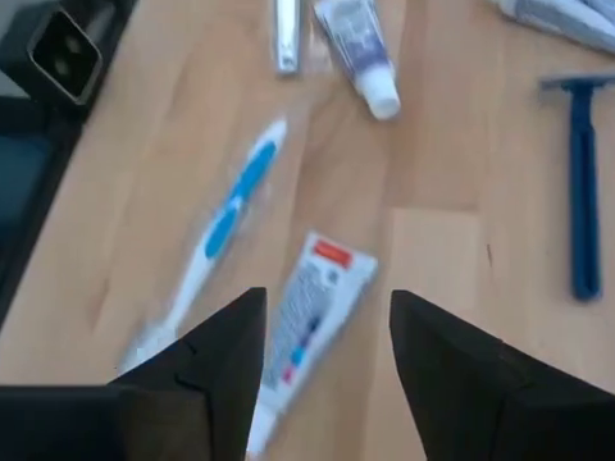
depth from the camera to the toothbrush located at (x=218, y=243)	20.9 cm
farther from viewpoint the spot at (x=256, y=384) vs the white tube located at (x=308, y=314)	the white tube located at (x=308, y=314)
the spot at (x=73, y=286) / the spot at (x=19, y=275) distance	3.6 cm
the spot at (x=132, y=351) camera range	19.2 cm
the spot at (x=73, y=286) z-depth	22.4 cm
